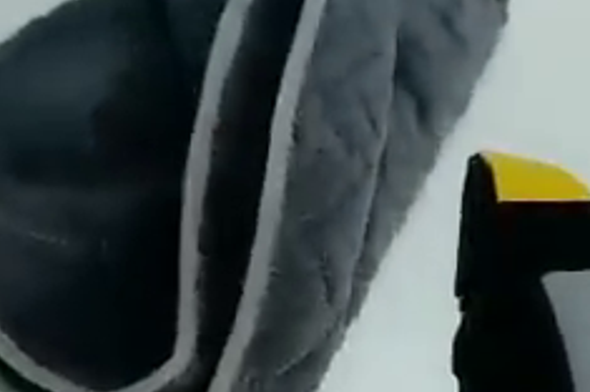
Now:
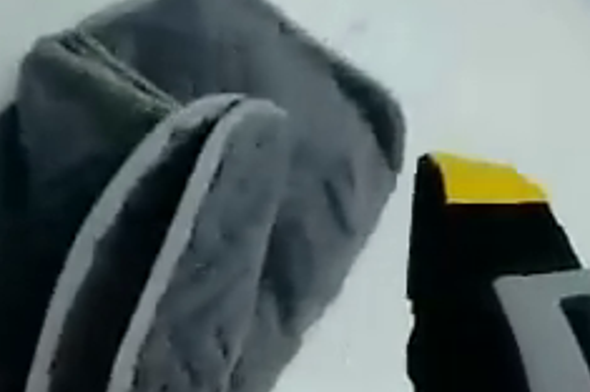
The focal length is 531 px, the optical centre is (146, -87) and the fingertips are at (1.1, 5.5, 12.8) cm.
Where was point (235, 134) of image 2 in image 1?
out of view
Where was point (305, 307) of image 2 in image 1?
[438, 111]
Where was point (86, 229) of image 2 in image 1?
[232, 0]
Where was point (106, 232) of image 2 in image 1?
out of view
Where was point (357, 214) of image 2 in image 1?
[471, 35]
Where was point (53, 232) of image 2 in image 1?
[196, 44]
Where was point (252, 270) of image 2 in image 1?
[385, 55]
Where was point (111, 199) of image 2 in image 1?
out of view
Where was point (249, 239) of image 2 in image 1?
[379, 21]
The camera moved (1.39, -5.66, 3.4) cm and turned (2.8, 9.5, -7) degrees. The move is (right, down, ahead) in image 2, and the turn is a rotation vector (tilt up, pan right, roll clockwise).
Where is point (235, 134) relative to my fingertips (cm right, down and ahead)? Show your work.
Match in image 1: out of view, so can't triangulate
Estimated depth: about 16.8 cm
Right of the camera: about 3.0 cm
Down from the camera: about 7.5 cm
Offset = (right, down, depth) - fingertips = (3.0, 7.5, 16.8) - (1.1, 5.5, 12.8) = (1.9, 2.0, 4.0) cm
Would the fingertips close on that exact spot? no
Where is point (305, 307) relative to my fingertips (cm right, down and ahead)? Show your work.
Match in image 1: (438, 111)
Lens distortion: too large to triangulate
Estimated depth: about 16.6 cm
Right of the camera: about 6.5 cm
Down from the camera: about 16.1 cm
Offset = (right, down, depth) - fingertips = (6.5, 16.1, 16.6) - (1.1, 5.5, 12.8) = (5.4, 10.6, 3.8) cm
Would the fingertips close on that exact spot? no
